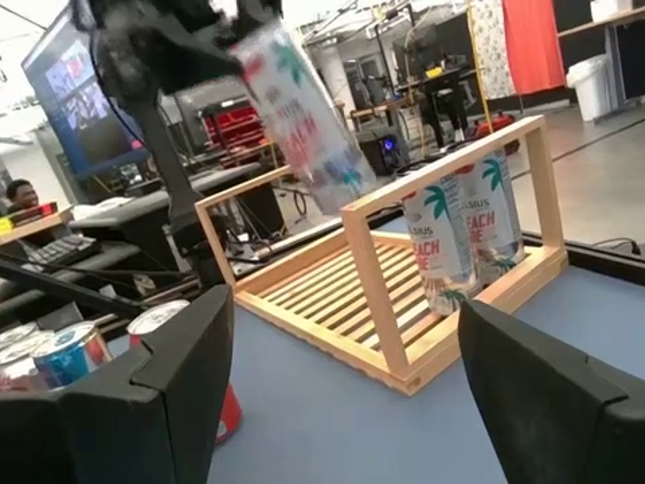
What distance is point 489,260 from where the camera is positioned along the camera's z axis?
0.458 m

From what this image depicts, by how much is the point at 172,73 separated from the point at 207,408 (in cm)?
35.3

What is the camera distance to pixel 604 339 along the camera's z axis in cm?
35.6

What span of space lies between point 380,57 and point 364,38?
1.154ft

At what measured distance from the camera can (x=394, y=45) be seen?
5113 mm

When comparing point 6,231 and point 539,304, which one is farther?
point 6,231

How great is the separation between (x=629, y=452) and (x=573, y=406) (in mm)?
11

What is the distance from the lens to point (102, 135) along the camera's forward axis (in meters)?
1.348

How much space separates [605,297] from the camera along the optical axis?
40.8 centimetres

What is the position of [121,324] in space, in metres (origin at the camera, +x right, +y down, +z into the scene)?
(-0.340, 0.140, 0.728)

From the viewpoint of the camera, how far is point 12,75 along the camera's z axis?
4.375 metres

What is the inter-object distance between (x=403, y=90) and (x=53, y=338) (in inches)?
200.26

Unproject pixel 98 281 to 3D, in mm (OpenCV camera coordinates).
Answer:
(-540, 96, 1039)

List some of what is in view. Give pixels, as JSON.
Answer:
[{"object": "person", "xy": [20, 198]}]

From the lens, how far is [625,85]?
4976 millimetres

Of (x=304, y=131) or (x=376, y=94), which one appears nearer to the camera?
(x=304, y=131)

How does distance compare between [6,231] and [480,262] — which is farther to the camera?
[6,231]

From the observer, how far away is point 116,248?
1.177 m
